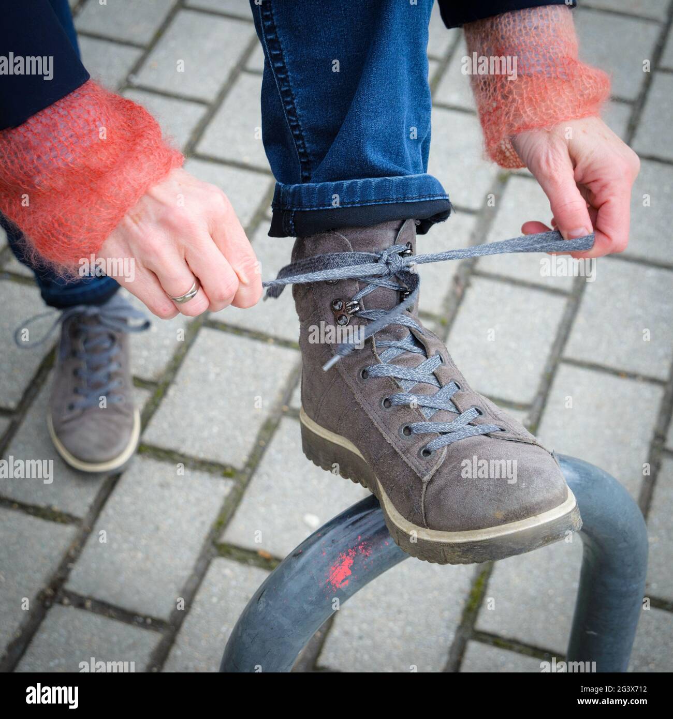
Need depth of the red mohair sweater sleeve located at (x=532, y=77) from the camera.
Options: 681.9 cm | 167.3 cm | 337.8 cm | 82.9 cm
82.9 cm
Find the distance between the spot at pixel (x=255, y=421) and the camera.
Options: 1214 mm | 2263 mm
1214 mm
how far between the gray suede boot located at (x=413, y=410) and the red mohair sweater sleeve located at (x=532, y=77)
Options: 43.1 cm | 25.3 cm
25.3 cm
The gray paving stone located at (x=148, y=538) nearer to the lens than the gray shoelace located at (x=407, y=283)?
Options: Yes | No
No
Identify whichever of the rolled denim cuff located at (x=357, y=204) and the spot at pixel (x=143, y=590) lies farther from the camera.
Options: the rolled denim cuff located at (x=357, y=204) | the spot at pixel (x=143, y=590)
the spot at pixel (x=143, y=590)
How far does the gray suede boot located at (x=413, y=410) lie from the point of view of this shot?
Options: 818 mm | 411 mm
818 mm
